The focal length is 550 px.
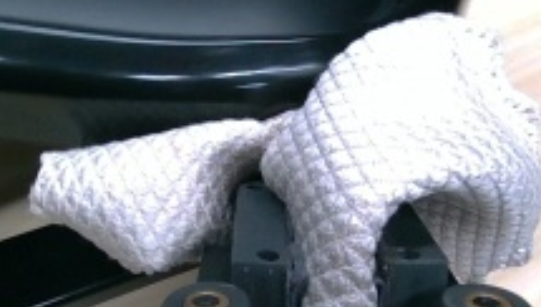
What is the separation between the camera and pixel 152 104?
0.302 feet

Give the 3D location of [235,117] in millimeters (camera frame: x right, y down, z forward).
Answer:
(-6, -6, 95)

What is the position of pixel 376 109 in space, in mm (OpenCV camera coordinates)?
(16, -7, 86)

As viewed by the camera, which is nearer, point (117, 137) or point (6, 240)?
point (117, 137)

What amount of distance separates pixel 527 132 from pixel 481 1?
0.219 m

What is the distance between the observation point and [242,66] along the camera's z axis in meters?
0.092

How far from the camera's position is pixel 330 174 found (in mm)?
84

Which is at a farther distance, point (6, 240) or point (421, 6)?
point (6, 240)

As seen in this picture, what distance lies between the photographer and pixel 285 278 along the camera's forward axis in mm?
78

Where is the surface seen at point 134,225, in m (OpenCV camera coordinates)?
(-0.023, 0.012, 0.091)

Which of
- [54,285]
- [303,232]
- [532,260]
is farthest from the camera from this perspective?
[532,260]

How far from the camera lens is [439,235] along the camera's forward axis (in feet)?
0.316

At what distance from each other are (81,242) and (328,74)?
0.431 ft

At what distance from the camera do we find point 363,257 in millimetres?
81

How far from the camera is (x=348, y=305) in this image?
0.081 metres

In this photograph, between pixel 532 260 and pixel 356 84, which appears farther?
pixel 532 260

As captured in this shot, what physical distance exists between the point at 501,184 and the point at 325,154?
29mm

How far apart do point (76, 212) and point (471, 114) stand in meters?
0.067

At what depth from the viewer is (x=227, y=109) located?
0.094 meters

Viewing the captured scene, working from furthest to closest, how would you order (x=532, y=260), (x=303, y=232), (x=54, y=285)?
(x=532, y=260)
(x=54, y=285)
(x=303, y=232)

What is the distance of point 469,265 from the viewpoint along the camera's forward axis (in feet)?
0.325
